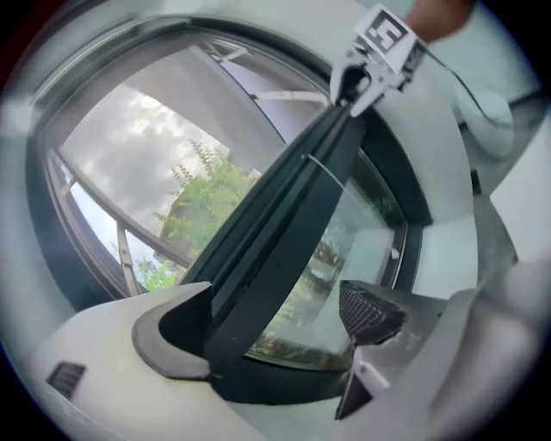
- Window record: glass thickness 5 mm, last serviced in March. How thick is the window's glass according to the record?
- 5 mm
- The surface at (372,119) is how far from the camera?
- about 12.0 inches
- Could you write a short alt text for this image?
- Fisheye view of gripper jaws in front of a dark-framed window, with greenery and sky outside.
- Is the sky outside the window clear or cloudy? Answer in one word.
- Cloudy
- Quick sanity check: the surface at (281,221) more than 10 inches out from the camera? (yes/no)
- no
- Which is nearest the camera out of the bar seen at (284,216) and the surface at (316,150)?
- the bar seen at (284,216)
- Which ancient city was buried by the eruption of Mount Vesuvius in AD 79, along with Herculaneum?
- Pompeii
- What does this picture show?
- It shows a wide-angle view of a dark-framed window with plants and sky beyond it, a gripper's jaws in the foreground and another white gripper with a black-and-white marker at the top.
